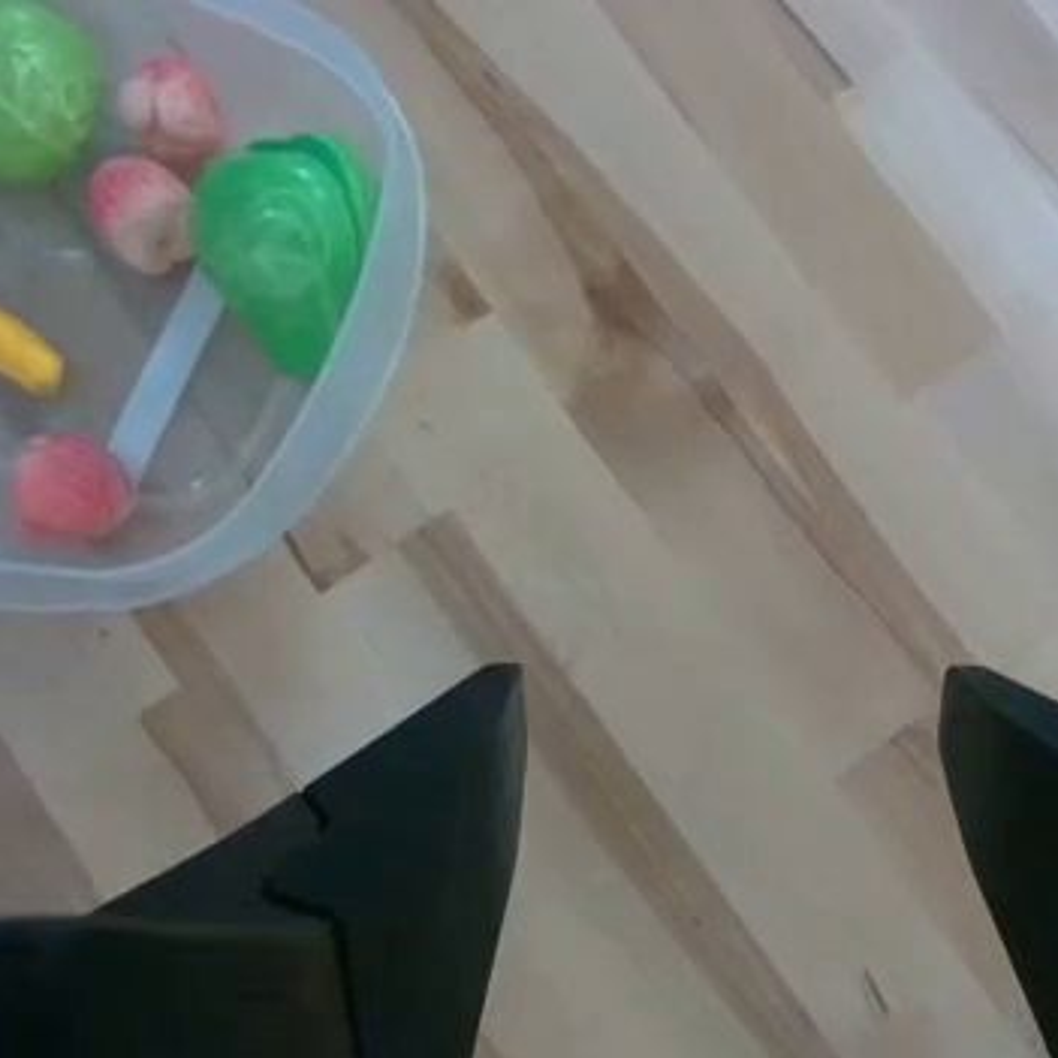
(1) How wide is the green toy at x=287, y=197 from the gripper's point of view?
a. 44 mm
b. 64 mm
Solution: a
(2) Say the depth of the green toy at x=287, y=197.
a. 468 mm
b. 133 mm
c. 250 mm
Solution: c
